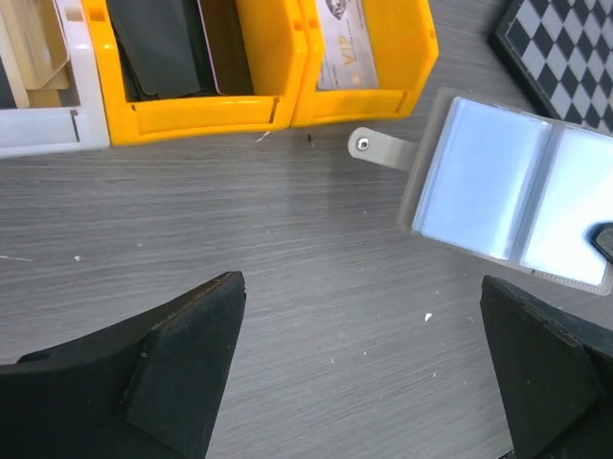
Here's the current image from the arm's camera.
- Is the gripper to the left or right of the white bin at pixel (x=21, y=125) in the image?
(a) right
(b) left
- a
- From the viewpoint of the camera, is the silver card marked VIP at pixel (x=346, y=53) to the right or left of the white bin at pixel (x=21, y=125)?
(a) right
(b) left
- a
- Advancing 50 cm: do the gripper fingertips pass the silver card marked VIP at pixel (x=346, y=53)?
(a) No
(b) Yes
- b
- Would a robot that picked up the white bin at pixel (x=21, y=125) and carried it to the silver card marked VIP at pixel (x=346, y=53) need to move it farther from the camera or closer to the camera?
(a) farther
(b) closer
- a
